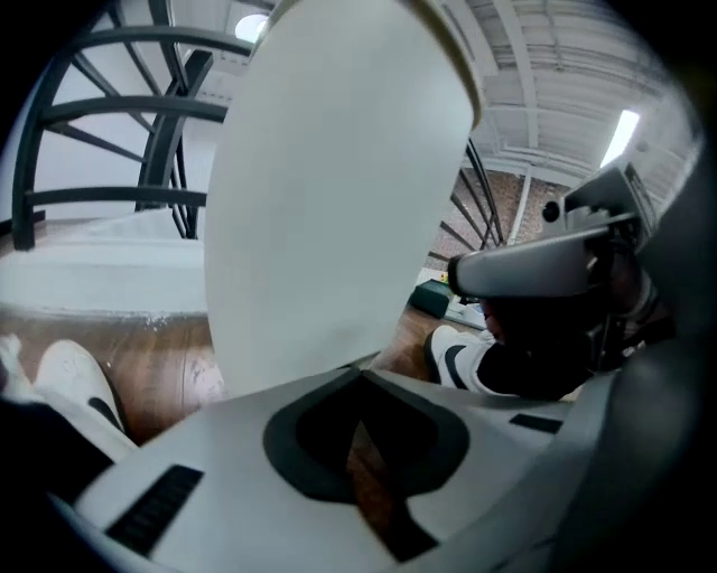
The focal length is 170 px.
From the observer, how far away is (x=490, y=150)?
2.799m

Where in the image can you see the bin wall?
[336,190]

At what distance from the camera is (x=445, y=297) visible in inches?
24.69

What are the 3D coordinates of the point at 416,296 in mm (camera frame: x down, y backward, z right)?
(48, -685, 244)

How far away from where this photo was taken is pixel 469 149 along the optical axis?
32.18 inches

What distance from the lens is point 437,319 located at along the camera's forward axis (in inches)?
25.44

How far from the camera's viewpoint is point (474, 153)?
2.785 feet

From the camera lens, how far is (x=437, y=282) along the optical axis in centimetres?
80.8

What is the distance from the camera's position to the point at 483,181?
112.6 centimetres

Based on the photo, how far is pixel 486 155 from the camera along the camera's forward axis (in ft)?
9.467
